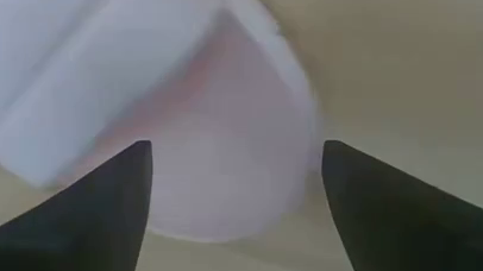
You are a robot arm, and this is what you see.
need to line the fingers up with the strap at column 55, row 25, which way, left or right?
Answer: Should be left.
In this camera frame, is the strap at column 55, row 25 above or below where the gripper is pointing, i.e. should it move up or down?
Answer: The gripper should go up.
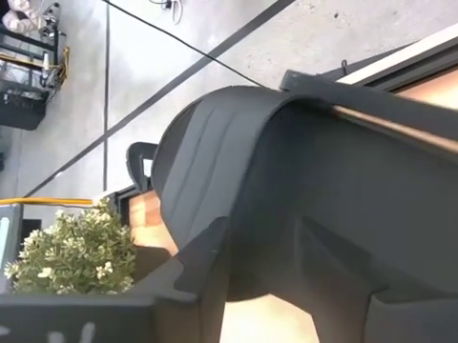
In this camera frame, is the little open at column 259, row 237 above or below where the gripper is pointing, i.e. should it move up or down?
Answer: The gripper should go down.
